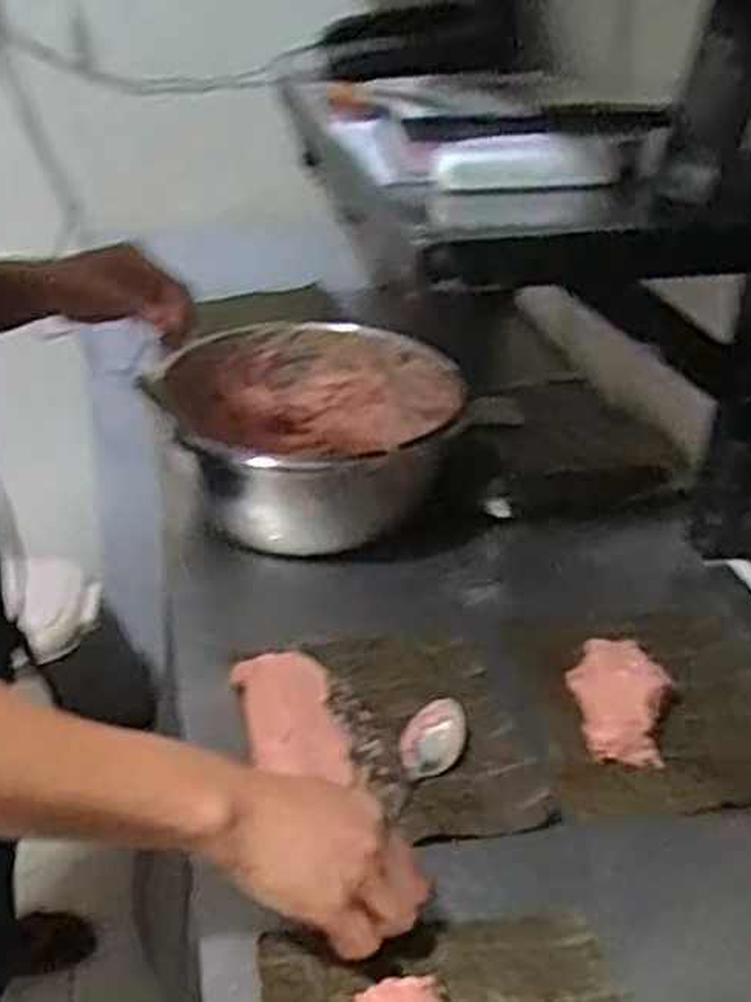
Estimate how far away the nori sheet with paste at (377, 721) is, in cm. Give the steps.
Edges: (291, 647), (556, 820)
Physical span: about 22.3 cm
Apparent span = sqrt((556 - 291)^2 + (820 - 647)^2) = 316 px
Focal length: about 1030 px
Depth = focal length * physical span / apparent span = 1030 * 22.3 / 316 = 72.7 cm
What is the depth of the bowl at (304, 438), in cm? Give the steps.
Edges: (141, 388), (469, 390)
Physical span: about 31.2 cm
Apparent span = sqrt((469 - 141)^2 + (390 - 388)^2) = 328 px
Depth = focal length * physical span / apparent span = 1030 * 31.2 / 328 = 98.0 cm
